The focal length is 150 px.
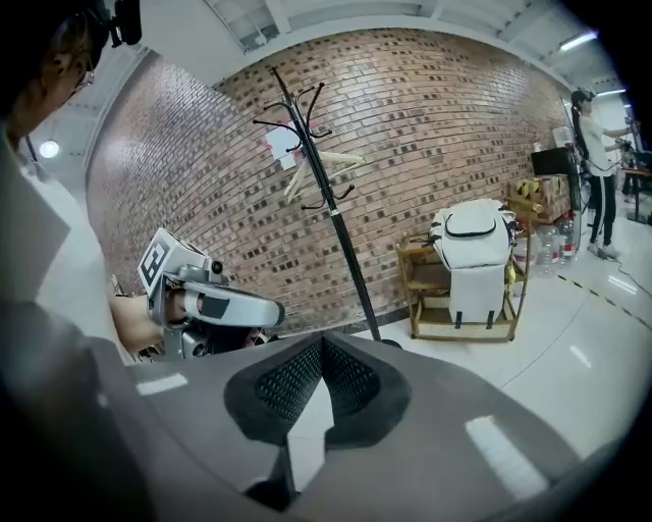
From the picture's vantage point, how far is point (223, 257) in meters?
1.04

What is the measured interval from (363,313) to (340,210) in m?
0.79

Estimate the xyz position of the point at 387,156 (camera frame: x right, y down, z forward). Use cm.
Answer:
(36.2, -59.7, 76.6)

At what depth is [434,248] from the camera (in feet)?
1.88

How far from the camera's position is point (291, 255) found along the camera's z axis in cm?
100.8

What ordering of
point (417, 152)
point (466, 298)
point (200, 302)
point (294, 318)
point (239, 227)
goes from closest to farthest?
point (200, 302) < point (466, 298) < point (417, 152) < point (239, 227) < point (294, 318)

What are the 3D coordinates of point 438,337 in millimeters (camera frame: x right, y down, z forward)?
(729, 511, 797)

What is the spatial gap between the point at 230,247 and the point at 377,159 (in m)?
1.13

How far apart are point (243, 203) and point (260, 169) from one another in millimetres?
239

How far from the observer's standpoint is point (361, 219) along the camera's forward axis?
90.8 cm

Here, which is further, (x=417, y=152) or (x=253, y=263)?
(x=253, y=263)

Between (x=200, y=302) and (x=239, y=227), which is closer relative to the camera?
(x=200, y=302)

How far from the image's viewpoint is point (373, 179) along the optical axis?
0.82 metres

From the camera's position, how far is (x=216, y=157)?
798 mm

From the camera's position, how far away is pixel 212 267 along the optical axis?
0.17 m

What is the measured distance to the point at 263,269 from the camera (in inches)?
41.57

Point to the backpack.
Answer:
(477, 240)

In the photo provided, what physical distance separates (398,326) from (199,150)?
6.429 ft
